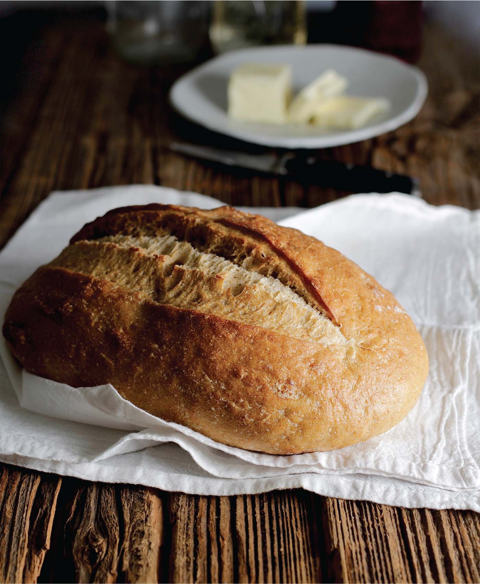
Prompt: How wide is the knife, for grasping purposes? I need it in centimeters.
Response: 1.6

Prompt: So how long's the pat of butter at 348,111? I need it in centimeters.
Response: 5.9

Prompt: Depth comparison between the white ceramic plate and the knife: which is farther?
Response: white ceramic plate

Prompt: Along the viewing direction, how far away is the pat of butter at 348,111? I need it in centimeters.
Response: 74.5

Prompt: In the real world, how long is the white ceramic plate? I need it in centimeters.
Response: 20.6

